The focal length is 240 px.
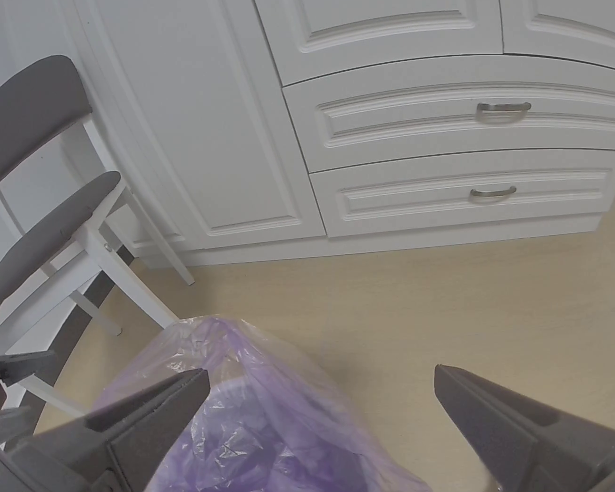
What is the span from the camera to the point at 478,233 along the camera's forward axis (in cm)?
53.5

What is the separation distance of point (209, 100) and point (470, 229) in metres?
0.659

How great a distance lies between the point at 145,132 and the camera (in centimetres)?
49.4

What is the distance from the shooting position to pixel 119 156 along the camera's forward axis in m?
0.547

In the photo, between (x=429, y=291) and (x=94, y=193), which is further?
(x=429, y=291)

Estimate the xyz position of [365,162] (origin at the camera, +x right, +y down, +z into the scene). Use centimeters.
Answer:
(11.6, -16.8, 46.6)

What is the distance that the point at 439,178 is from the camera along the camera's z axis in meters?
0.458

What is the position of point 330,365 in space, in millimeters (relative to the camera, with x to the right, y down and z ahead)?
(46, 238, 455)

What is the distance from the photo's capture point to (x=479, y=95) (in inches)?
12.97

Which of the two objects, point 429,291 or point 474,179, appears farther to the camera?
point 429,291

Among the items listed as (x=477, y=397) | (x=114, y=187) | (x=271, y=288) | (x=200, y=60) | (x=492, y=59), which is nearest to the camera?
(x=477, y=397)

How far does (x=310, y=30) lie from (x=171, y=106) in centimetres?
32.5

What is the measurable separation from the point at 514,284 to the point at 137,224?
110.0 centimetres

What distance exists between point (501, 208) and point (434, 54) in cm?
36.4

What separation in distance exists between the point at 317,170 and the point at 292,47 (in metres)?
0.242

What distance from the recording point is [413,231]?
573 mm

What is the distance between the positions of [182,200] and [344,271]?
48.0cm

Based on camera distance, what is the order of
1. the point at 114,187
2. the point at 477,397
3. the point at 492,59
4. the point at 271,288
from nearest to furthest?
the point at 477,397 → the point at 492,59 → the point at 114,187 → the point at 271,288

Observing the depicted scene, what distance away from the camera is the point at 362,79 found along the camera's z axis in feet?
1.184

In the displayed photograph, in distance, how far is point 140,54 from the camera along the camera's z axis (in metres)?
0.366

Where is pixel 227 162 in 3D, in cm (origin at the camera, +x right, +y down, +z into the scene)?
(-18.2, -18.9, 52.4)

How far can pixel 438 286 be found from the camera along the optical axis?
51.1cm

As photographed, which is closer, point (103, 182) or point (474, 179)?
point (103, 182)
